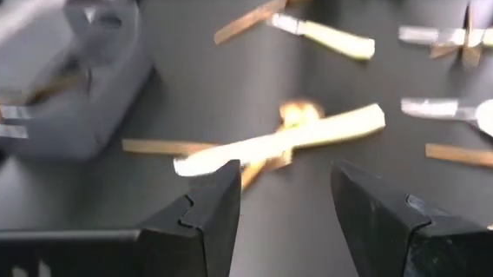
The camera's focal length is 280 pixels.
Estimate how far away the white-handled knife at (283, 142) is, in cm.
28.6
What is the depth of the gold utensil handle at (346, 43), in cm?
42.0
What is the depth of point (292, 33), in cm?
43.7
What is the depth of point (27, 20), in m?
0.347
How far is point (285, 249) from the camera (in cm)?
22.5
